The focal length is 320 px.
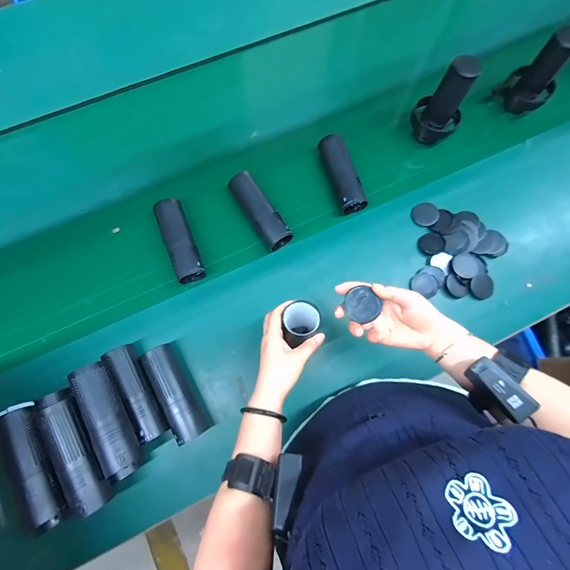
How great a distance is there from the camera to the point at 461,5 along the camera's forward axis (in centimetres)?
103.6

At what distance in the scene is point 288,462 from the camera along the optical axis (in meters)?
0.35

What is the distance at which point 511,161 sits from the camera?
67.9cm

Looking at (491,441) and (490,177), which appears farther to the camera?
(490,177)

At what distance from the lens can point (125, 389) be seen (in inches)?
20.34

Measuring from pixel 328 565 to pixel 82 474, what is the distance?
17.05 inches

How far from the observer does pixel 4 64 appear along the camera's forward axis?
0.74 m

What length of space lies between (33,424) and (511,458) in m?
0.59

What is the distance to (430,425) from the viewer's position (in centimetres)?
31.2

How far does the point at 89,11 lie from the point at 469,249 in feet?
3.52

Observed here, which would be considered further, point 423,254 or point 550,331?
point 550,331

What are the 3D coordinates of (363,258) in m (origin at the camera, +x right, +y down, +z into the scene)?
(0.162, -0.055, 0.655)

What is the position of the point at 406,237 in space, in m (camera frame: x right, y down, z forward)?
(0.251, -0.098, 0.656)

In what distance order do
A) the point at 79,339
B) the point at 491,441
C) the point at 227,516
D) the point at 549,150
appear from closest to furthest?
the point at 491,441
the point at 227,516
the point at 79,339
the point at 549,150

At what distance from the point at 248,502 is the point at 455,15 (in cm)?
148.4

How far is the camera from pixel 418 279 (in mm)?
622

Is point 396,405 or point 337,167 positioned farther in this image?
point 337,167

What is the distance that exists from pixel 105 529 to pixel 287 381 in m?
0.41

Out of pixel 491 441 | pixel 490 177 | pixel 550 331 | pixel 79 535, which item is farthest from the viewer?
pixel 550 331

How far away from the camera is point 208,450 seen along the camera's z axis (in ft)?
1.85

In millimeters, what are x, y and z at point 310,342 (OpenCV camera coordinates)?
(35, 79, 438)

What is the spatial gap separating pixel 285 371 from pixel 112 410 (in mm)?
285

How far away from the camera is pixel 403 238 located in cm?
65.7
